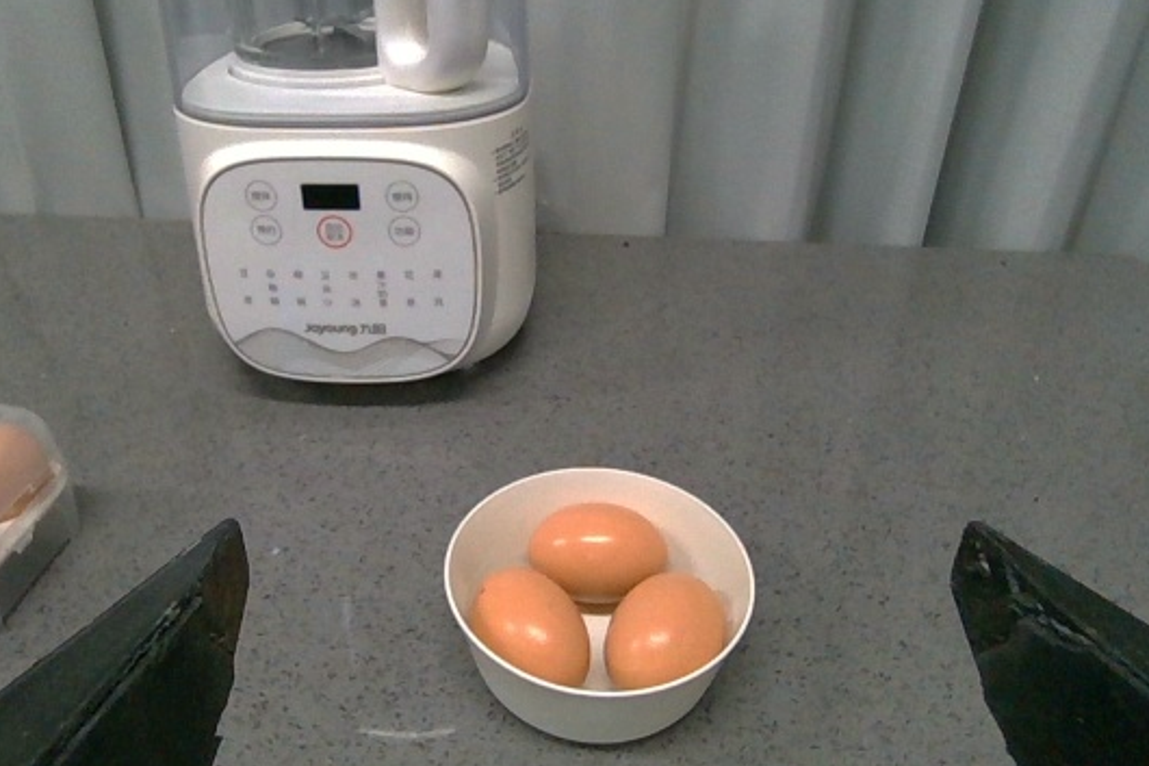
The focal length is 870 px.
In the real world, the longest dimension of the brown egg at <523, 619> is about 49mm.
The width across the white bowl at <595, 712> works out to 117mm.
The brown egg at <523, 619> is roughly 33mm across.
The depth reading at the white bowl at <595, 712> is 298mm.
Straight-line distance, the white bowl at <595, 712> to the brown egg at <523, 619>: 42mm.
